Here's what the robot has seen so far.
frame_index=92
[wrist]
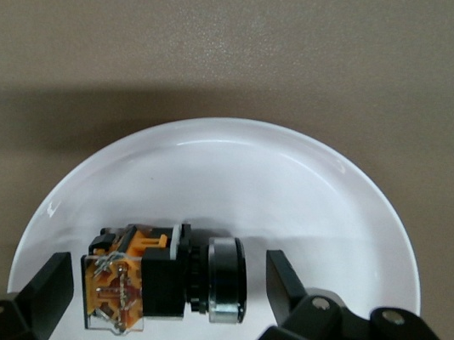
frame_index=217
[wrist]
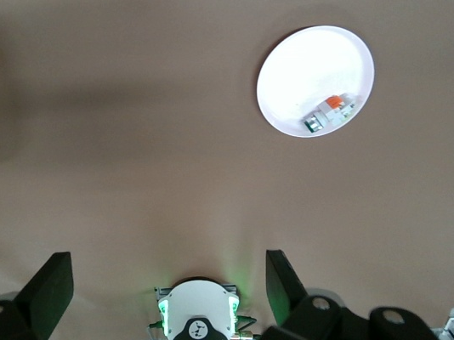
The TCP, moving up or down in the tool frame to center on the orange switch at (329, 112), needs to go 57 millimetres up.
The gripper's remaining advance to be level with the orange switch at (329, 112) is 369 millimetres.
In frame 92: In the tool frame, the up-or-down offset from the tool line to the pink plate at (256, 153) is 54 millimetres up.
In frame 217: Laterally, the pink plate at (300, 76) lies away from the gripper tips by 192 millimetres right.
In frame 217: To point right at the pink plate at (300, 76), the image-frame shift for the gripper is up.
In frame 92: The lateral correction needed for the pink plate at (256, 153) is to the right.
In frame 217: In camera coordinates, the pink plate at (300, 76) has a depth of 530 millimetres.
